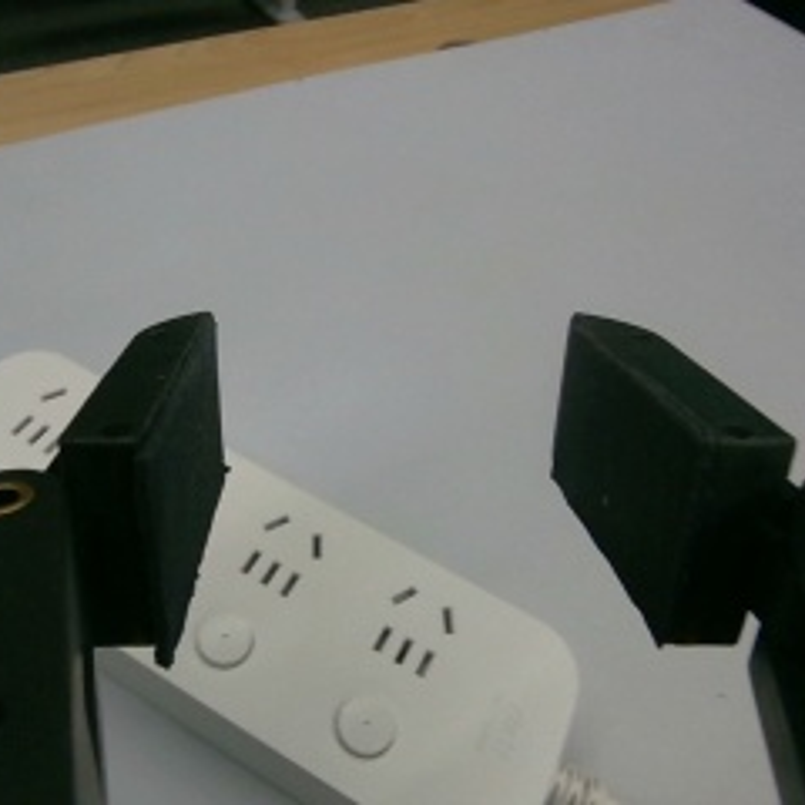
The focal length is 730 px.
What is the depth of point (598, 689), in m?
0.225
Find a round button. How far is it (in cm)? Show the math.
Location: (367, 722)
Endpoints: (337, 727), (397, 727)
Size in pixels = 397 - 337 = 60 px
True size: about 1.5 cm
Depth = focal length * true size / size in pixels = 730 * 1.5 / 60 = 18.2 cm
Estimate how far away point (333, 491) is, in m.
0.258
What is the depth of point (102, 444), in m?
0.077
